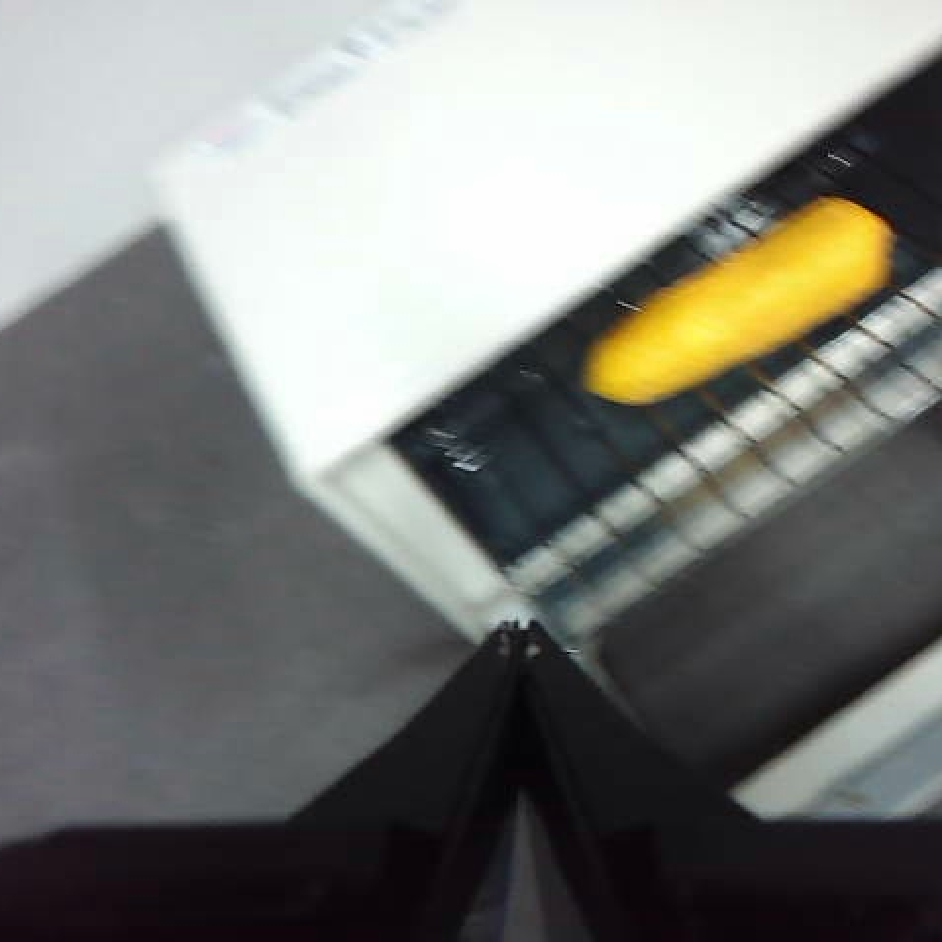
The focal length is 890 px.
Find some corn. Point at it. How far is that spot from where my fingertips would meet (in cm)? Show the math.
Where the fingertips would meet: pixel (526, 686), depth ≈ 12.3 cm
Corn: pixel (740, 297), depth ≈ 32.5 cm
Forward = object depth - fingertip depth = 32.5 - 12.3 = 20.2 cm
Right of the fingertips ≈ 8.0 cm
Down from the fingertips ≈ -9.3 cm
Total distance = sqrt(forward^2 + right^2 + down^2) = sqrt(20.2^2 + 8.0^2 + (-9.3)^2) = 23.6 cm
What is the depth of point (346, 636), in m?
0.49
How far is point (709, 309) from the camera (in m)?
0.32
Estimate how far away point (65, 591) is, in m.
0.57
